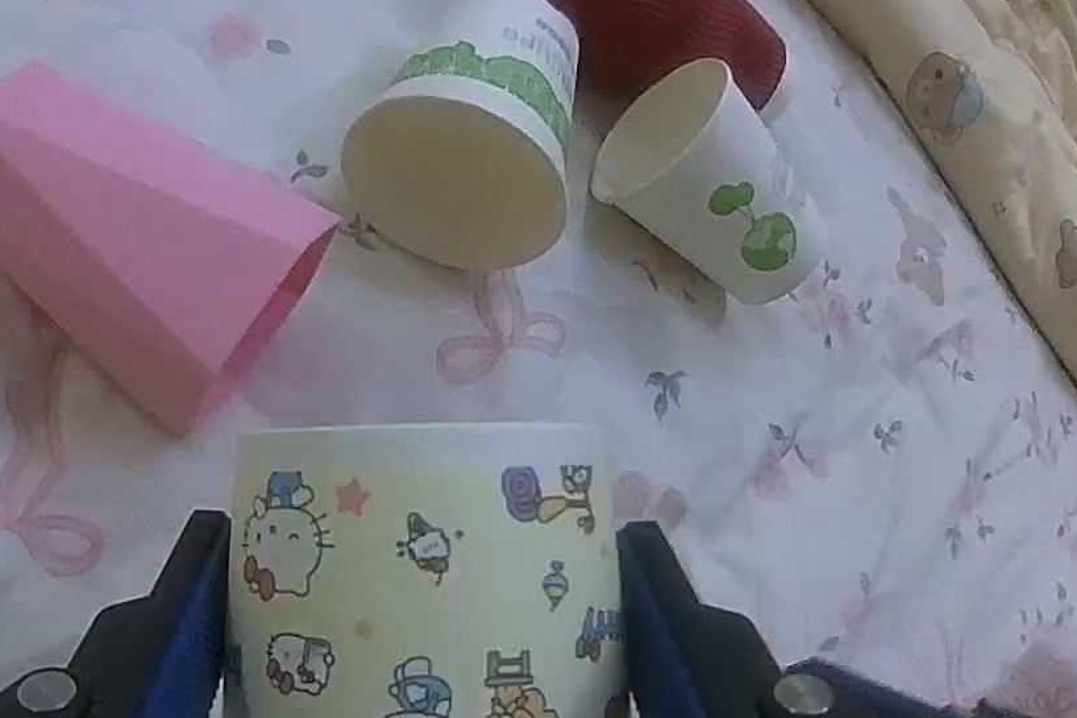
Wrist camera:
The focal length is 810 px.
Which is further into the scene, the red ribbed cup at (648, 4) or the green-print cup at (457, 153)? the red ribbed cup
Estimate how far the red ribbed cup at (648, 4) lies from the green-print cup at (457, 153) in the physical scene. ~125 millimeters
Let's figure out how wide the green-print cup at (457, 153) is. ~63 millimeters
